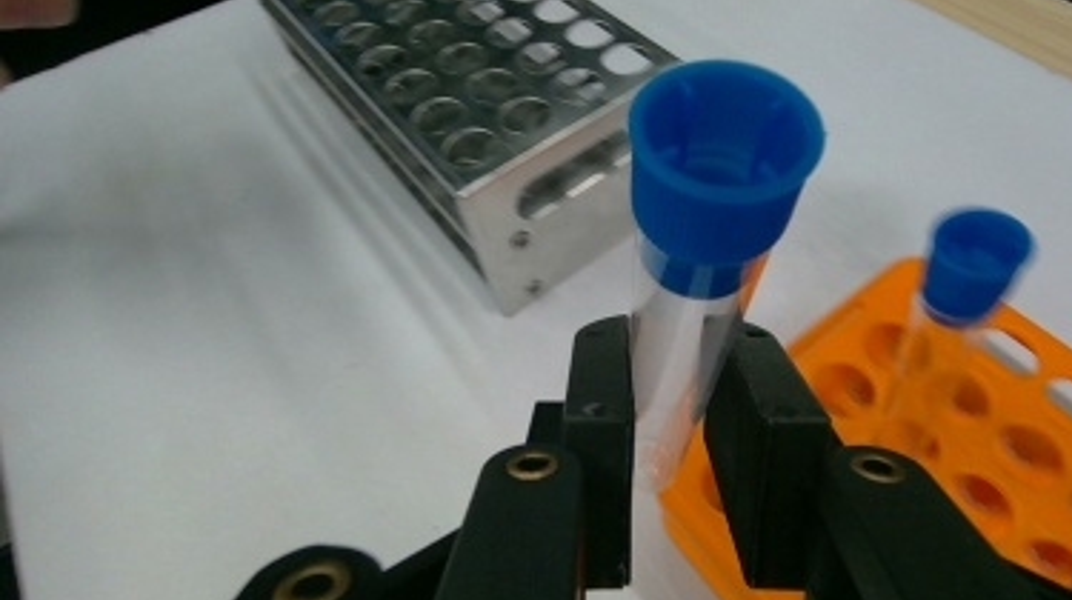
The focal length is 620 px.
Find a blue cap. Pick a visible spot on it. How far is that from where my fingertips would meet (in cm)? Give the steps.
Where the fingertips would meet: at (654, 356), depth ≈ 11.2 cm
Blue cap: at (981, 241), depth ≈ 10.9 cm
Forward = object depth − fingertip depth = 10.9 − 11.2 = -0.3 cm
Right of the fingertips ≈ 5.7 cm
Down from the fingertips ≈ -2.0 cm
Total distance = √(forward² + right² + down²) = √((-0.3)² + 5.7² + (-2.0)²) = 6.0 cm
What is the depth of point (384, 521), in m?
0.223
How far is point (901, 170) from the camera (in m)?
0.292
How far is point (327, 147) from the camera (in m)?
0.335
